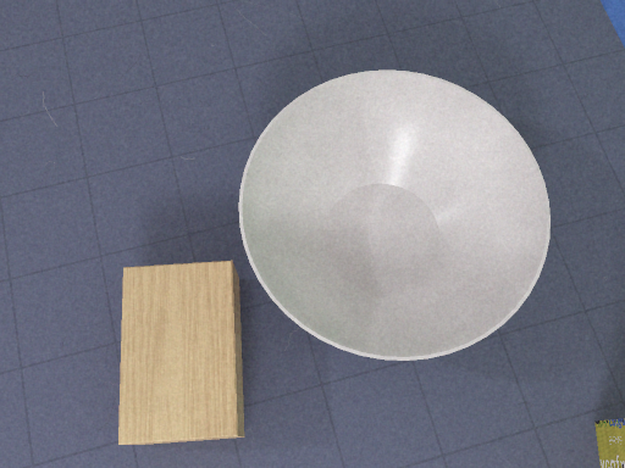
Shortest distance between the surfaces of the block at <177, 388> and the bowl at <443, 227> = 1.2 cm
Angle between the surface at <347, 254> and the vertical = 90 deg
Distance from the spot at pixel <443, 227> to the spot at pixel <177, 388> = 15.9 cm
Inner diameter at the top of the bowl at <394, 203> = 14.0 cm
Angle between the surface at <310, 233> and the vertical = 51 deg
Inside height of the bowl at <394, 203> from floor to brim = 4.8 cm
